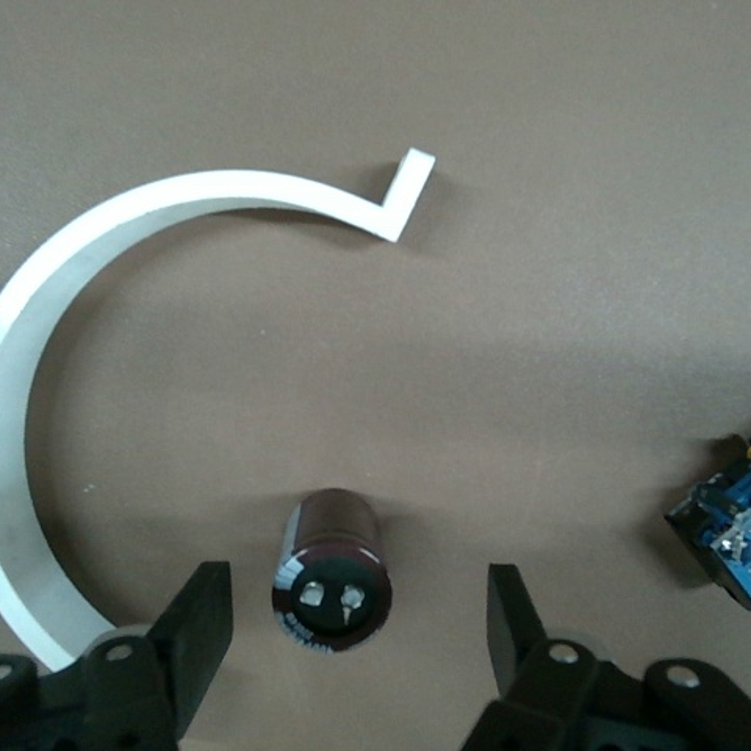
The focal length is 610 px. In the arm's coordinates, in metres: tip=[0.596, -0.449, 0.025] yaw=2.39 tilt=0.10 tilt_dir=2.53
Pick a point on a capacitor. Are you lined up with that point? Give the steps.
Capacitor: at (334, 589)
Where the gripper would land: (358, 611)
Offset right in the picture ≈ -0.006 m
Offset up in the picture ≈ 0.014 m
Picture right, in the arm's axes = (cos(yaw), sin(yaw)) = (cos(2.39), sin(2.39)) = (-0.731, 0.683)
Picture up, in the arm's axes = (-sin(yaw), cos(yaw)) = (-0.683, -0.731)
Move = offset right × picture right + offset up × picture up = -0.006 × (-0.731, 0.683) + 0.014 × (-0.683, -0.731) = (-0.005, -0.014) m
New position = tip + move = (0.596, -0.449) + (-0.005, -0.014) = (0.591, -0.463) m
Distance to move = √((-0.005)² + (-0.014)²) = 0.015 m
Lined up (within 0.02 m)? 0.015 < 0.02, so yes
